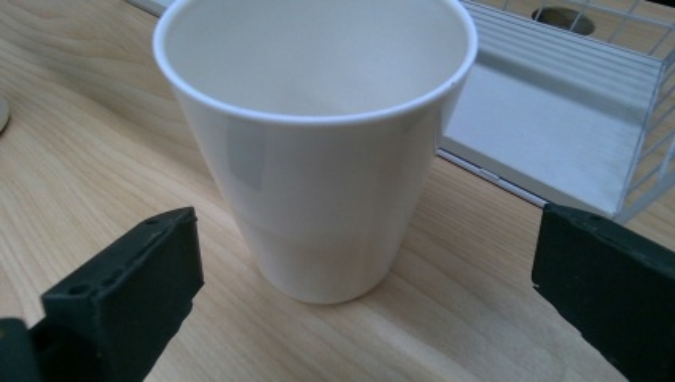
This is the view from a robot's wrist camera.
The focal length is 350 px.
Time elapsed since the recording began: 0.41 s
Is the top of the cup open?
Yes, the top of the cup is open.

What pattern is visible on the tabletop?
The tabletop displays a wood-grain pattern.

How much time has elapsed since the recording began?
The elapsed time is 0.41 s.

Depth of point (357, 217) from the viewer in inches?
3.7 inches

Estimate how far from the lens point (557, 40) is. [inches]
9.5 inches

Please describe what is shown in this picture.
A white cup stands on a wooden surface between two dark gripper fingers, with a white wire basket or rack behind it.

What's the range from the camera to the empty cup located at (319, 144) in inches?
2.7 inches

